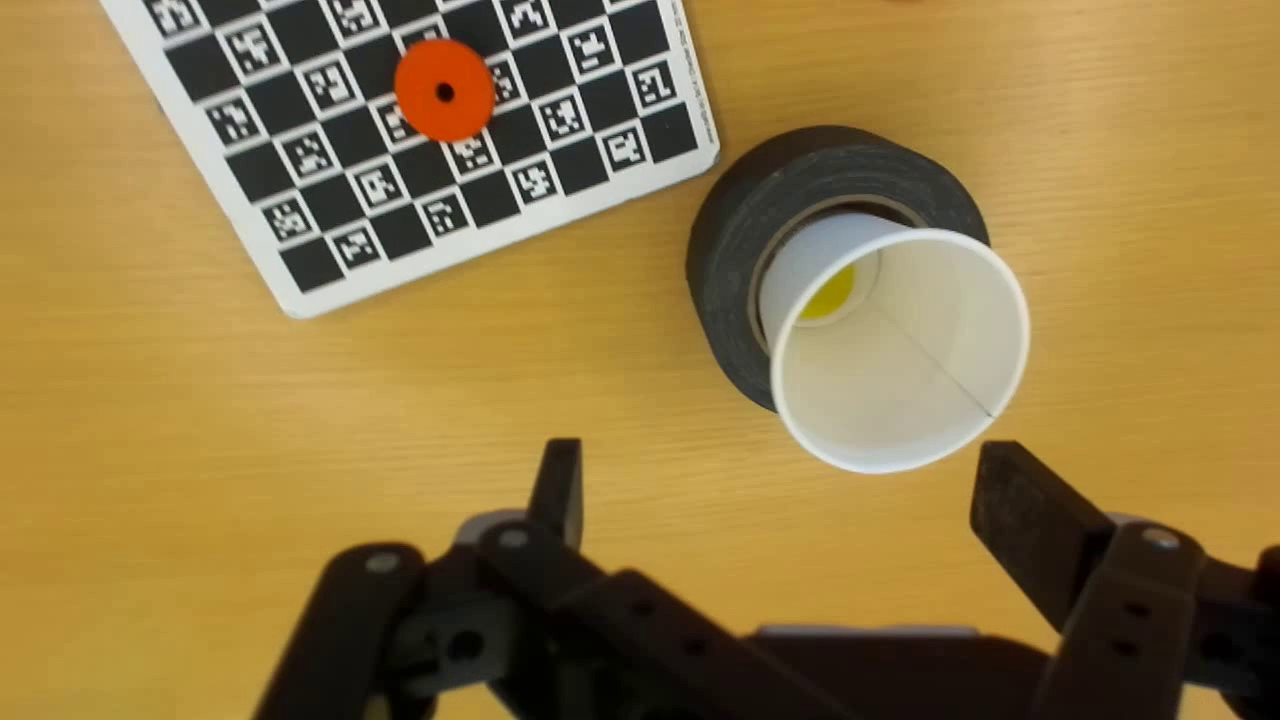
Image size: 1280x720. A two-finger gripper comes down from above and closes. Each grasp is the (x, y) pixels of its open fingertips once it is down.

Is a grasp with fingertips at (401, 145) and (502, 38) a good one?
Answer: Yes

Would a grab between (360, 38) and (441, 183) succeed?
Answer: No

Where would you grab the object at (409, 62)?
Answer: [[406, 14], [487, 159]]

